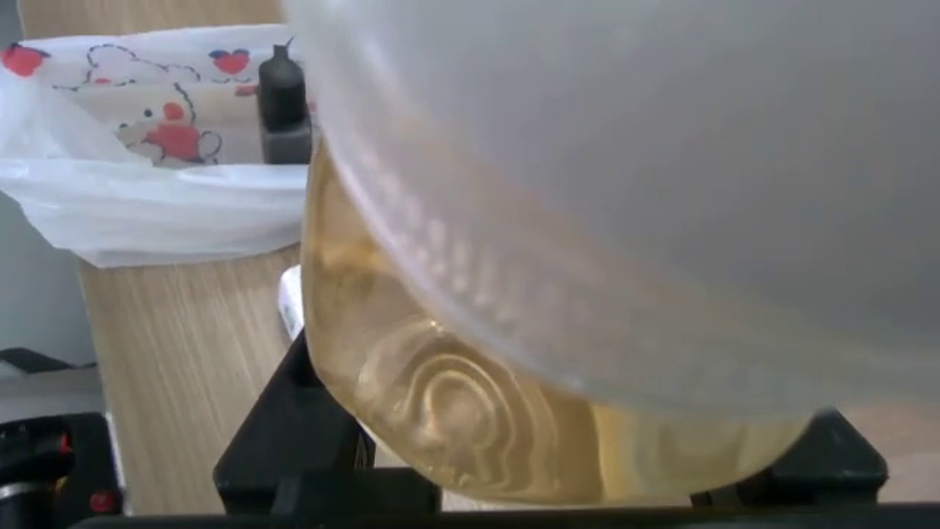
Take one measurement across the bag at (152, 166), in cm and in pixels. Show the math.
Actual size ≈ 17.6 cm
Edges: (143, 33), (159, 263)
Size in the image = √((159 - 143)² + (263 - 33)²) = 231 px
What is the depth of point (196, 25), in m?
0.535
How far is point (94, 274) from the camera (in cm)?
35.8
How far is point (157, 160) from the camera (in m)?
0.424
